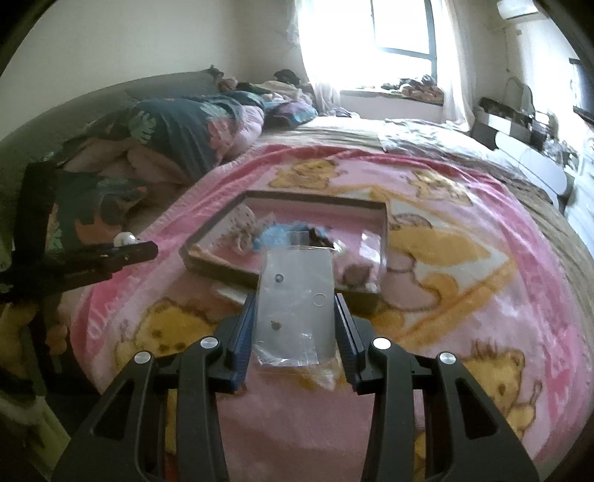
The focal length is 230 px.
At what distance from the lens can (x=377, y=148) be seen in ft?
2.727

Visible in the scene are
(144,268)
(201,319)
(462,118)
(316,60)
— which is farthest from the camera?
(316,60)

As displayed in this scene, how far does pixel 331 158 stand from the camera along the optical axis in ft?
2.271

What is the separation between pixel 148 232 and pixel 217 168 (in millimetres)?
293

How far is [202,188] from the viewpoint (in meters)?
0.587

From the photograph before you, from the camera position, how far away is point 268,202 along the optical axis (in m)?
0.484

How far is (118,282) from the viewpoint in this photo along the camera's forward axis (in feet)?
1.088

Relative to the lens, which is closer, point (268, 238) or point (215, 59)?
point (268, 238)

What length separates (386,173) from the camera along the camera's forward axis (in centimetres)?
59.6

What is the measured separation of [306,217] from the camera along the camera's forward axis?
1.446 feet

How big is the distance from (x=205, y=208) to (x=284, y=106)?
44.36 inches

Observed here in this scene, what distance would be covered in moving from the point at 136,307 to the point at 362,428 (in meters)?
0.344

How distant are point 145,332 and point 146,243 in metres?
0.147

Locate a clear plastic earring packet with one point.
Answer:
(295, 304)

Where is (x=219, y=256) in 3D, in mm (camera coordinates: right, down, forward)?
(-122, 21, 359)

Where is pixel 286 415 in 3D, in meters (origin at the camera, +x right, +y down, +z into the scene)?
(-0.008, 0.160, 0.168)

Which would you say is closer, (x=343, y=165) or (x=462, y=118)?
(x=343, y=165)

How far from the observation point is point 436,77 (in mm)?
1879
